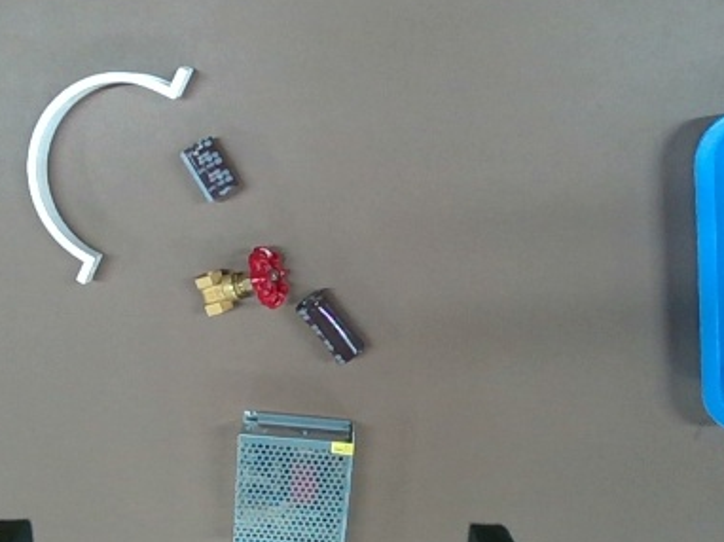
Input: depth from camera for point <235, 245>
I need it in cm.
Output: ~62.3 cm
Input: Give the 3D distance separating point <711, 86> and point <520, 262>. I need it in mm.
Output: ~204 mm
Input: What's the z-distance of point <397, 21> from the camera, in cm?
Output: ~59.6 cm
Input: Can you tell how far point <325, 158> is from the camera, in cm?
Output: ~61.3 cm
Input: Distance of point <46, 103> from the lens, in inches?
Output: ~23.4 in
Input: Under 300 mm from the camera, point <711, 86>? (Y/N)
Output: N
